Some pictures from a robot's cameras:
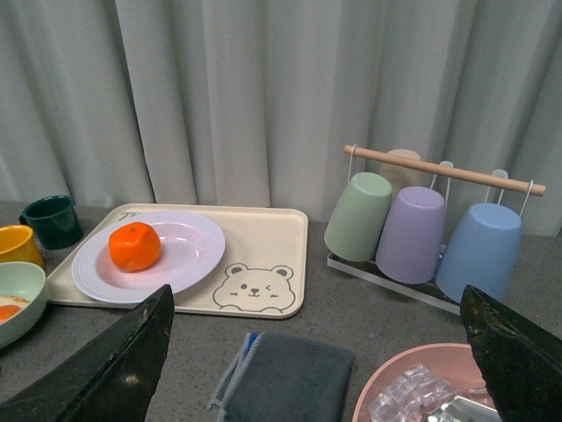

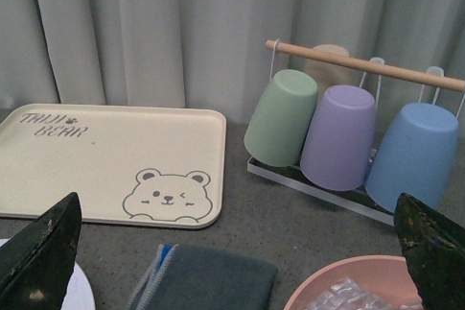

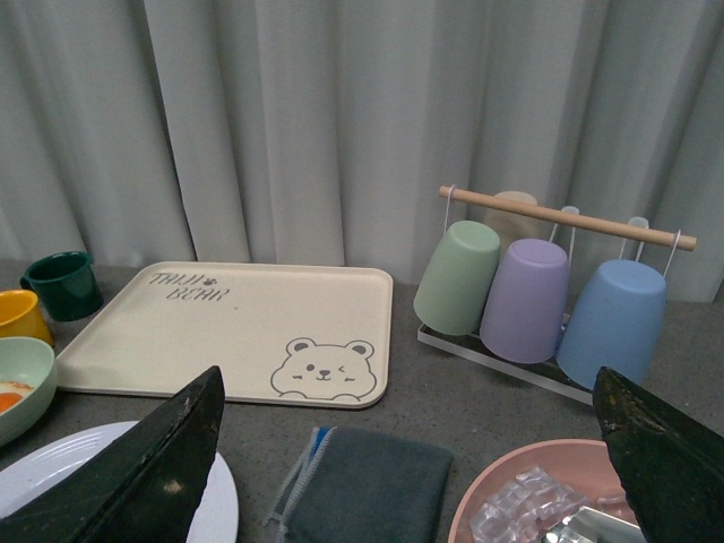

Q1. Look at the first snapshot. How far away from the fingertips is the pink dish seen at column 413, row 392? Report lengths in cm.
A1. 25.2

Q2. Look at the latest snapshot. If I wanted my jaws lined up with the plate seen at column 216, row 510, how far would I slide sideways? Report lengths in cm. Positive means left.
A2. 12.3

